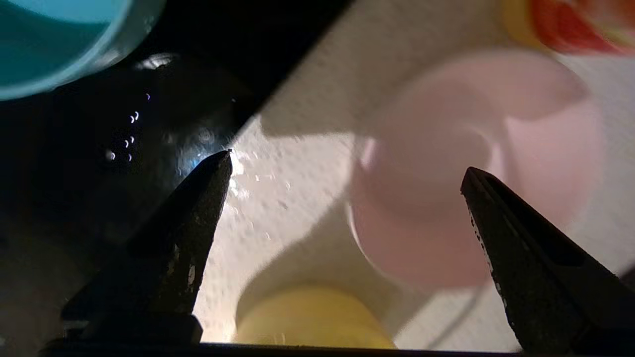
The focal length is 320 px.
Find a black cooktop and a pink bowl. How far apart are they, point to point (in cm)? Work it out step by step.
Black cooktop: pixel (106, 139), depth ≈ 15.6 cm
Pink bowl: pixel (497, 113), depth ≈ 17.8 cm
Offset in the image plane ≈ 20.2 cm
Depth offset = 17.8 - 15.6 = 2.2 cm
Straight-line distance = sqrt(offset in the image plane^2 + depth offset^2) = sqrt(20.2^2 + 2.2^2) = 20.3 cm
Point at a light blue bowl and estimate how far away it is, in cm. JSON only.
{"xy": [67, 37], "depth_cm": 13.3}
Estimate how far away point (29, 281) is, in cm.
17.9
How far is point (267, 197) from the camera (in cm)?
18.2
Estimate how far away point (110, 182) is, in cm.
16.4
